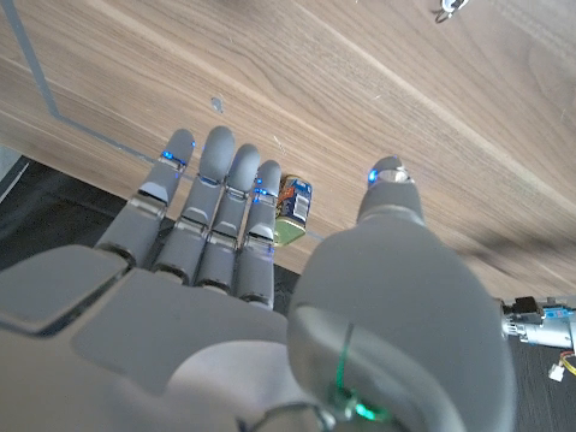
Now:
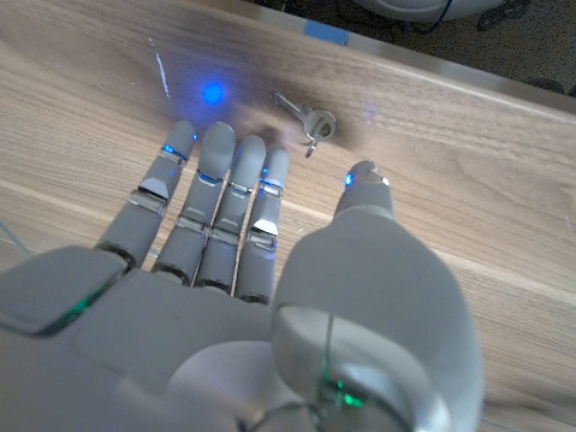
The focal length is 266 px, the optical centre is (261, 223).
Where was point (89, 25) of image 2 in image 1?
out of view
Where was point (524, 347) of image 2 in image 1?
[478, 216]
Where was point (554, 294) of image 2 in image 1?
[521, 172]
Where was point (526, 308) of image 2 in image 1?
[497, 183]
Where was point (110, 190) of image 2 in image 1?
[210, 22]
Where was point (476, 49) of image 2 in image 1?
out of view
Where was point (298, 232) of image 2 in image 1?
[375, 99]
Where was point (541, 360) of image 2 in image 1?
[482, 227]
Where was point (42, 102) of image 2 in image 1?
out of view
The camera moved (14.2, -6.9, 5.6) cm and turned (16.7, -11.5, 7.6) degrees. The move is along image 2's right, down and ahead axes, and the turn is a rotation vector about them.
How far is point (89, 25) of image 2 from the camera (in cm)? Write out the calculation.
Match in image 1: out of view, so can't triangulate
Depth by eye: about 15.8 cm
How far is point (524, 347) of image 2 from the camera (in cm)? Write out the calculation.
Match in image 1: (478, 216)
Lens distortion: small, but non-square pixels can throw off triangulation
Depth by eye: about 27.4 cm
